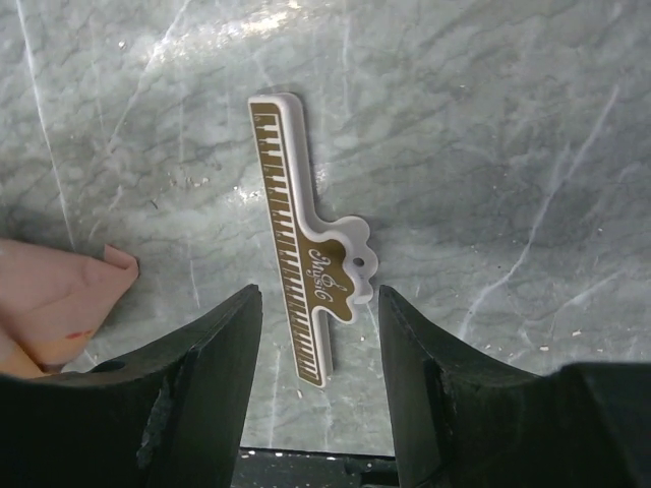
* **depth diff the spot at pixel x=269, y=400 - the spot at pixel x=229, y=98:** 0.08 m
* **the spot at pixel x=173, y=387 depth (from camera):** 0.07 m
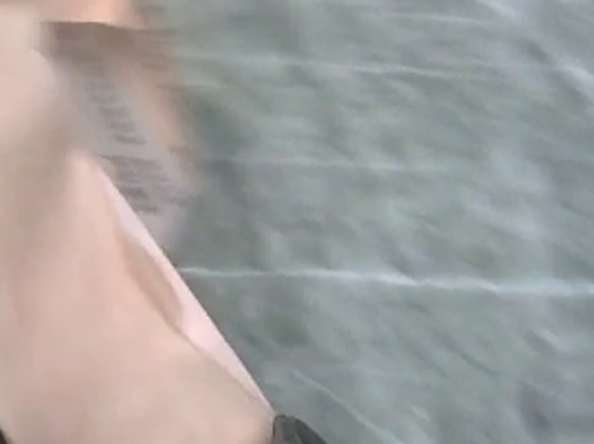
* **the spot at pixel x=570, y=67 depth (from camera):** 0.34 m
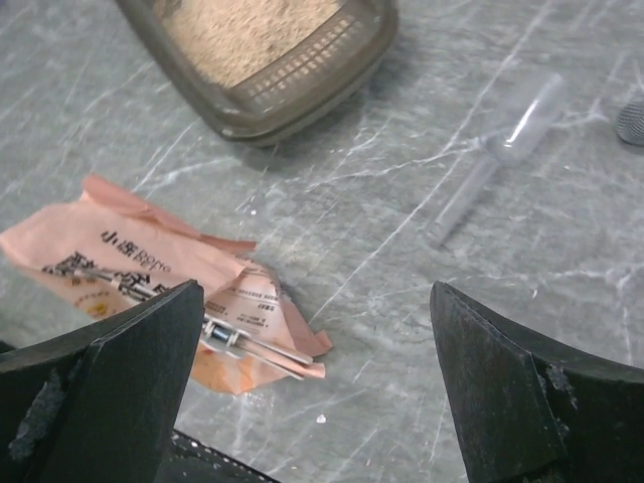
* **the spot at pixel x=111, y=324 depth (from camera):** 0.10 m
